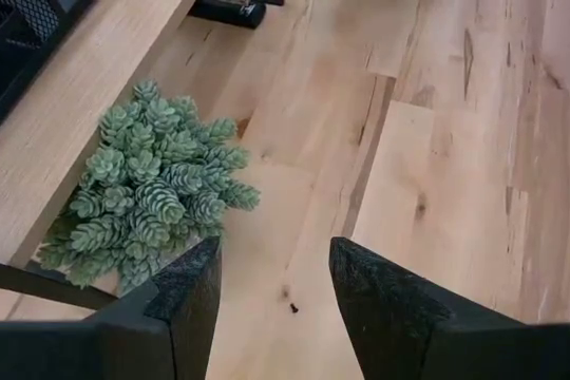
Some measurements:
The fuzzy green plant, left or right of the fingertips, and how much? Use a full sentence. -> The off-center distance of the fuzzy green plant from the gripper centerline is 0.061 m to the left.
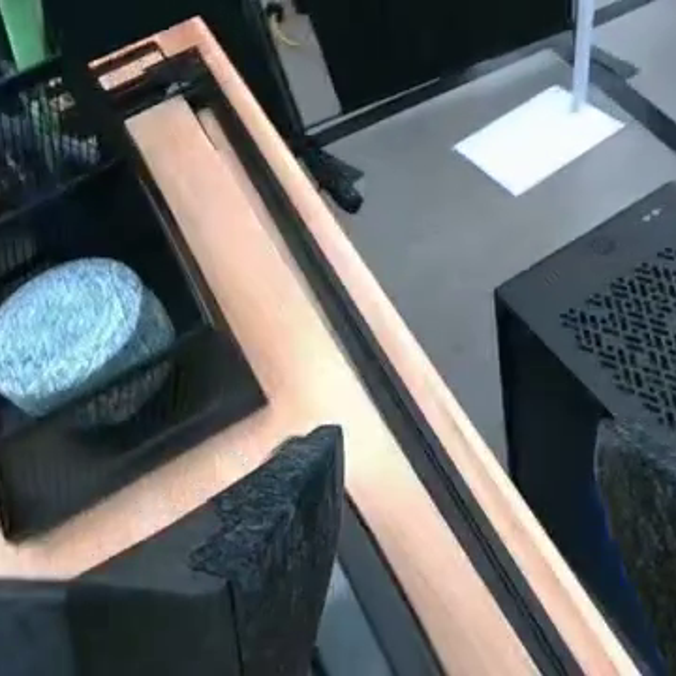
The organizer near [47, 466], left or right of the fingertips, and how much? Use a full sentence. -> The off-center distance of the organizer near [47, 466] from the gripper centerline is 0.147 m to the left.
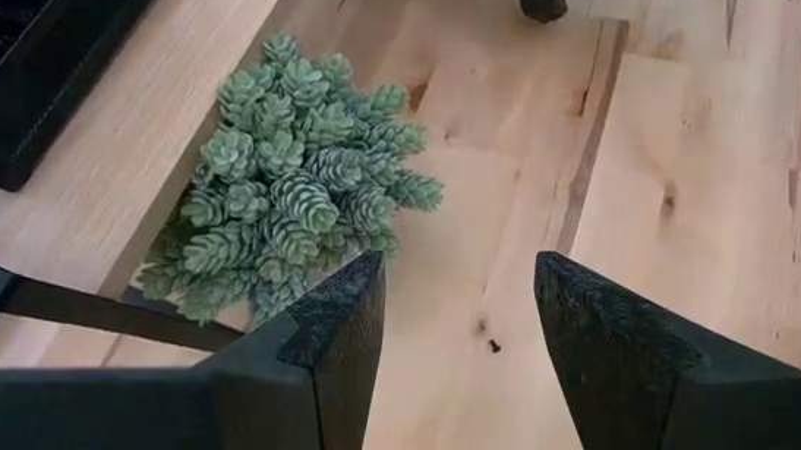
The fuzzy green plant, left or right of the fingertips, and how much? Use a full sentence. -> The off-center distance of the fuzzy green plant from the gripper centerline is 0.058 m to the left.
